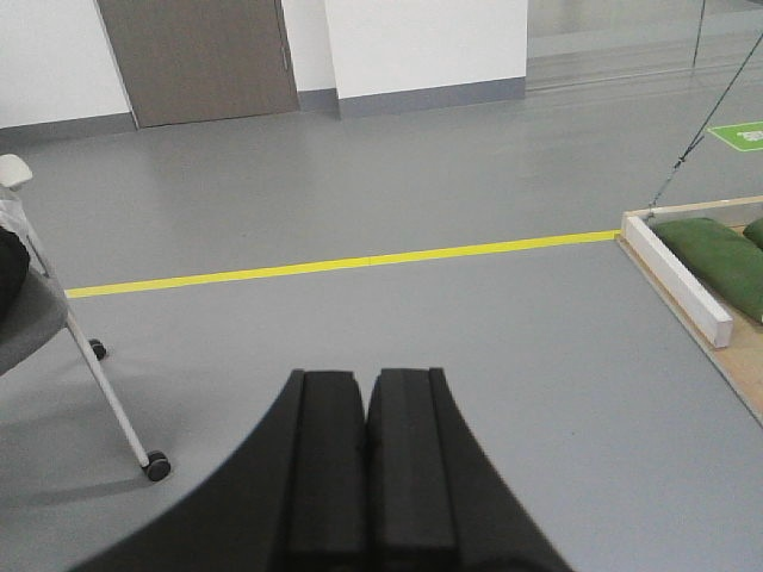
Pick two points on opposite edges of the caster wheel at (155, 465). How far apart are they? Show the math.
Actual span ≈ 5.9 cm
Edge pixels: (148, 453), (163, 477)
Span in pixels = sqrt((163 - 148)^2 + (477 - 453)^2) = 28 px
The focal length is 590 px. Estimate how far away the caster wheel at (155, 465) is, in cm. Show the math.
Distance = focal length * actual span / span in pixels = 590 * 5.9 / 28 = 124.3 cm
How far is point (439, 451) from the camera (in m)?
0.103
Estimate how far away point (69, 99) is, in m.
3.265
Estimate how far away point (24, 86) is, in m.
3.224
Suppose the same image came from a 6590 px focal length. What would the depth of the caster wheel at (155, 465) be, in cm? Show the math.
Distance = focal length * actual span / span in pixels = 6590 * 5.9 / 28 = 1388.6 cm
